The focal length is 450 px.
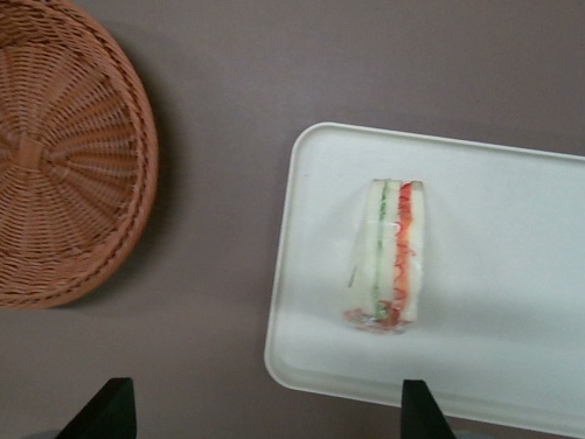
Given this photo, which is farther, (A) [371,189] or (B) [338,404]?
(B) [338,404]

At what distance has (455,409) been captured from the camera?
436 millimetres

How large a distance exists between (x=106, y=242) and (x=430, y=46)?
0.362 m

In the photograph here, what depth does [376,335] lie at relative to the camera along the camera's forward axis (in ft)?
1.461

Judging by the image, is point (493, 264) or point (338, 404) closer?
point (493, 264)

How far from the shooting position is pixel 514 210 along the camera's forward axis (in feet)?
1.381

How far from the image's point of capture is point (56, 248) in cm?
46.7

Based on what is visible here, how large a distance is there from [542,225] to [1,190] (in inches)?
21.09

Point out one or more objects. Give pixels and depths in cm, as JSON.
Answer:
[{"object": "cream tray", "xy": [535, 305], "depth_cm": 42.5}, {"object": "reddish-brown woven basket", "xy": [29, 147], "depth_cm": 45.7}, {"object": "sandwich", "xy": [390, 255], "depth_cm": 36.9}]

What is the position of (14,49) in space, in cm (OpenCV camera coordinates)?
(-27.1, -16.5, 45.6)

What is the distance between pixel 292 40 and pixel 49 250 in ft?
1.058

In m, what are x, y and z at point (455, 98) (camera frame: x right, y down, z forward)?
(0.152, -0.112, 0.421)

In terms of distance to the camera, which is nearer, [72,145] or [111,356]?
[72,145]

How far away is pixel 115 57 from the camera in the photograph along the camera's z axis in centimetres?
39.8

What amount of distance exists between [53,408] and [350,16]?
1.690ft

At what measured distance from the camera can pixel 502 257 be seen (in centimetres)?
42.5

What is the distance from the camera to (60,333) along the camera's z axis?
1.605ft

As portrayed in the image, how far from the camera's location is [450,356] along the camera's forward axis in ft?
1.437
